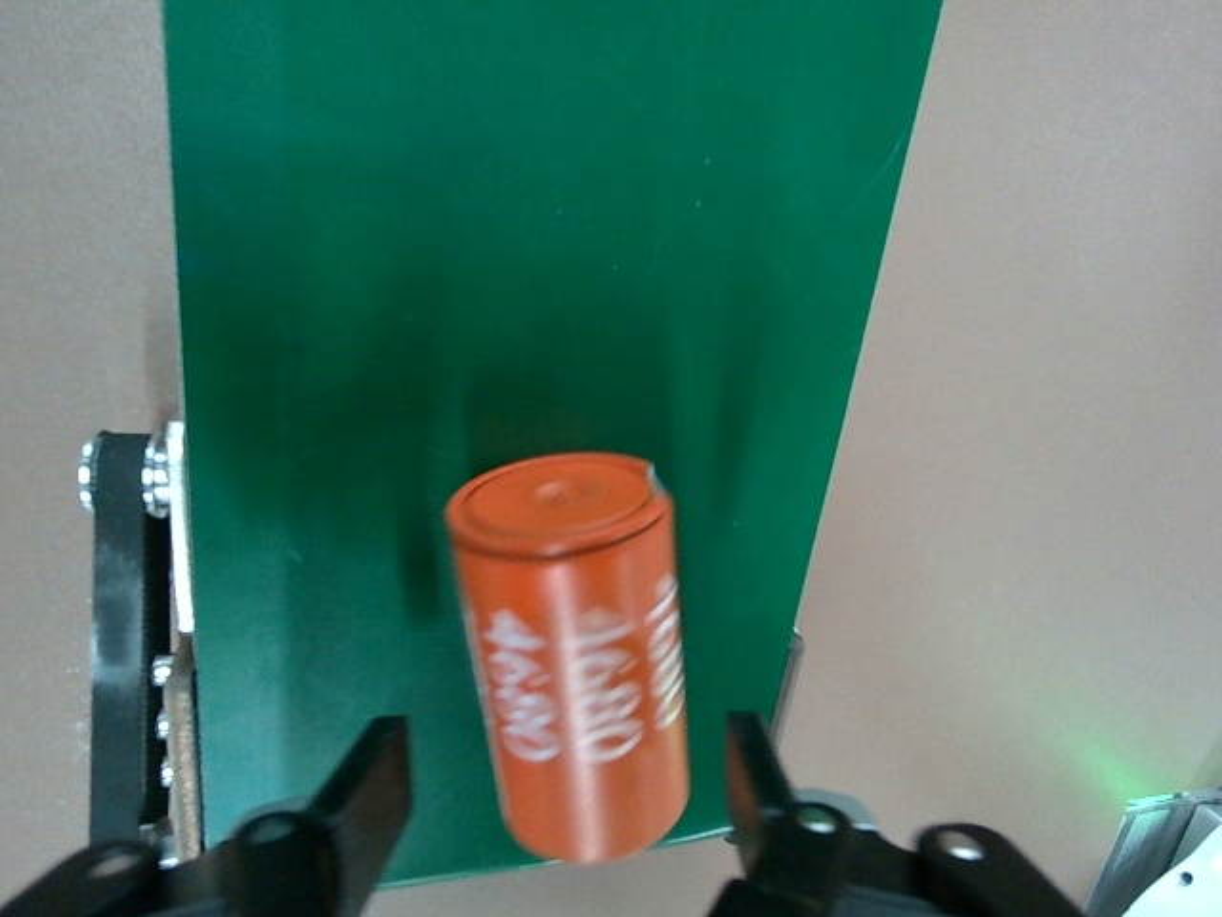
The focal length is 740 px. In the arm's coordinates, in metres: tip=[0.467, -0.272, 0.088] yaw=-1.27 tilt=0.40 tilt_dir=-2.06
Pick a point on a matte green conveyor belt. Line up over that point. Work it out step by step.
Matte green conveyor belt: pixel (489, 234)
Where the gripper would land: (570, 747)
Error right in the picture ~ -0.005 m
Error up in the picture ~ 0.107 m
Picture right, in the arm's axes = (cos(yaw), sin(yaw)) = (cos(-1.27), sin(-1.27)) = (0.296, -0.955)
Picture up, in the arm's axes = (-sin(yaw), cos(yaw)) = (0.955, 0.296)
Move = error right * picture right + error up * picture up = -0.005 * (0.296, -0.955) + 0.107 * (0.955, 0.296) = (0.101, 0.036) m
New position = tip + move = (0.467, -0.272) + (0.101, 0.036) = (0.568, -0.236) m
Length of the move = sqrt(0.101**2 + 0.036**2) = 0.107 m
Lined up before moving (within 0.02 m)? 0.107 >= 0.02, so no
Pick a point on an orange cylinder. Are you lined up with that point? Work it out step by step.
Orange cylinder: pixel (562, 539)
Where the gripper would land: (570, 747)
Error right in the picture ~ -0.001 m
Error up in the picture ~ 0.057 m
Picture right, in the arm's axes = (cos(yaw), sin(yaw)) = (cos(-1.27), sin(-1.27)) = (0.296, -0.955)
Picture up, in the arm's axes = (-sin(yaw), cos(yaw)) = (0.955, 0.296)
Move = error right * picture right + error up * picture up = -0.001 * (0.296, -0.955) + 0.057 * (0.955, 0.296) = (0.054, 0.018) m
New position = tip + move = (0.467, -0.272) + (0.054, 0.018) = (0.521, -0.254) m
Length of the move = sqrt(0.054**2 + 0.018**2) = 0.057 m
Lined up (within 0.02 m)? 0.057 >= 0.02, so no
